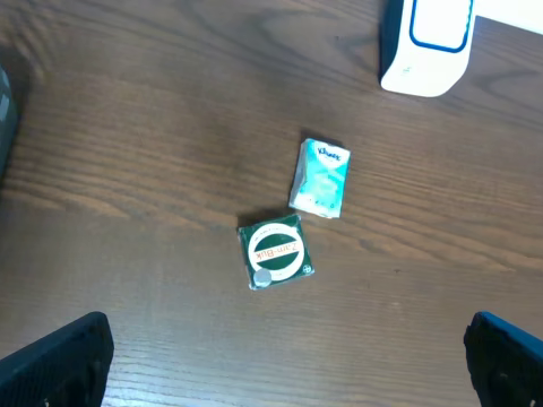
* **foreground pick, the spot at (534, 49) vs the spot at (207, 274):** the spot at (207, 274)
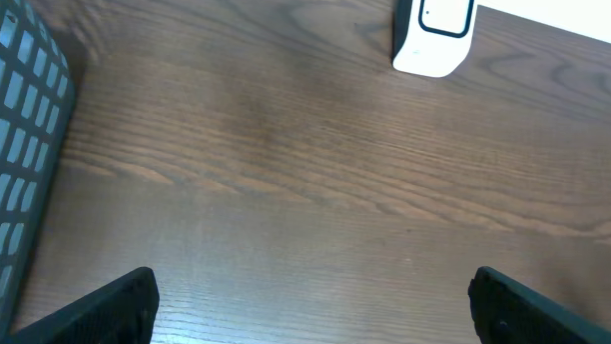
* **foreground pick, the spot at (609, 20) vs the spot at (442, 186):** the spot at (442, 186)
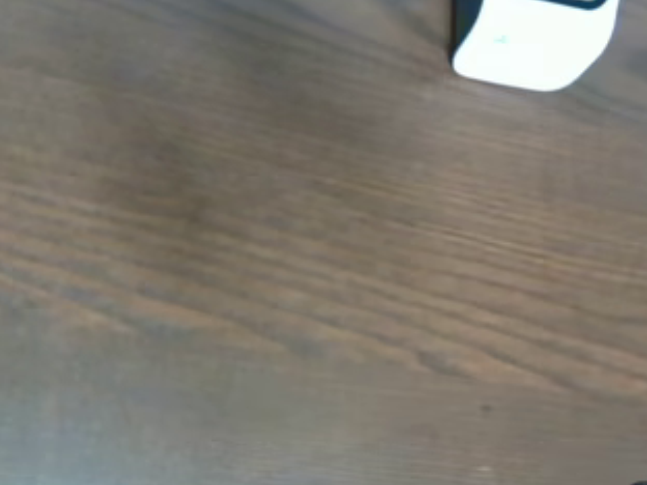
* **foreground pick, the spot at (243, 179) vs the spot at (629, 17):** the spot at (243, 179)
